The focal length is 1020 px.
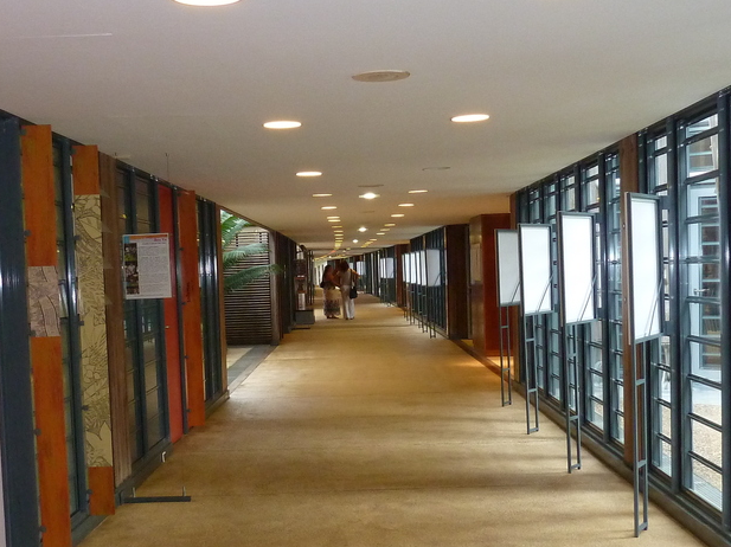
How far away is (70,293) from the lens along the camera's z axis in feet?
19.3

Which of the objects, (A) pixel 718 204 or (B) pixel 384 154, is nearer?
(A) pixel 718 204

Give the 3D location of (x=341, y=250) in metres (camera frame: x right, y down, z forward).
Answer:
(-0.90, -0.85, 38.60)

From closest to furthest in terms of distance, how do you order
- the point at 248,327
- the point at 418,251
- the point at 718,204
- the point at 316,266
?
the point at 718,204
the point at 248,327
the point at 418,251
the point at 316,266

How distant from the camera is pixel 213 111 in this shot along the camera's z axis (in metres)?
5.18

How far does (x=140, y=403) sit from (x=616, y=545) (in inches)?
149

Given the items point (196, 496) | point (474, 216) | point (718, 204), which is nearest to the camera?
point (718, 204)

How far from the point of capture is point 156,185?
8.60 metres

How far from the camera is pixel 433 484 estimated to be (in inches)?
275

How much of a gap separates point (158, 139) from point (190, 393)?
4.16m

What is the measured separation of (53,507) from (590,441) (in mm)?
4658

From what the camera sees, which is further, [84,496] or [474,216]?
[474,216]

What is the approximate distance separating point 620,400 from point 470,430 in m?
1.57

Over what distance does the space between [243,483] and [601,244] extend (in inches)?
129

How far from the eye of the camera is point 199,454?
842cm

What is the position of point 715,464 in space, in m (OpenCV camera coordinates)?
(1.95, 1.07, 5.64)

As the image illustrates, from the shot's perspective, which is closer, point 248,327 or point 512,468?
point 512,468

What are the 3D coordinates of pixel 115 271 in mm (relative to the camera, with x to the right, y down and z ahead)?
(-1548, -7, 6298)

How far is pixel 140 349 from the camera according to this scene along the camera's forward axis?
778cm

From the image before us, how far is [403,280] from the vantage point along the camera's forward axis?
3288cm

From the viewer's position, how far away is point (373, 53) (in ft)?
13.1

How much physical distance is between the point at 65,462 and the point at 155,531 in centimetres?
91

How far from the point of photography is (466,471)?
740cm
